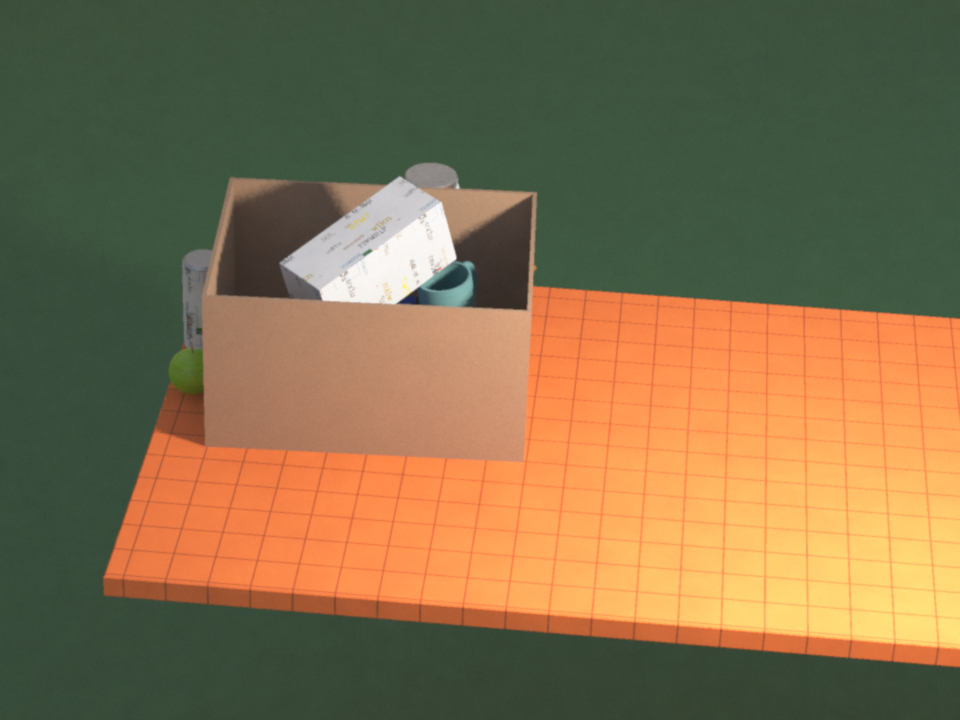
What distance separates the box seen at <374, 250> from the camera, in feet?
11.2 ft

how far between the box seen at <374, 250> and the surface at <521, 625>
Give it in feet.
1.7 ft

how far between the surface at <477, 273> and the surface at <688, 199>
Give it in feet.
6.3 ft

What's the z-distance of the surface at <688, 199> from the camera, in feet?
18.3 ft

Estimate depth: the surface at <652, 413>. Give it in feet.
11.8 ft

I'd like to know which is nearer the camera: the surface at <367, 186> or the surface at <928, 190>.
the surface at <367, 186>

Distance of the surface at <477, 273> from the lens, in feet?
12.1 ft

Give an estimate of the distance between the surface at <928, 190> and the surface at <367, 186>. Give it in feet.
7.4 ft

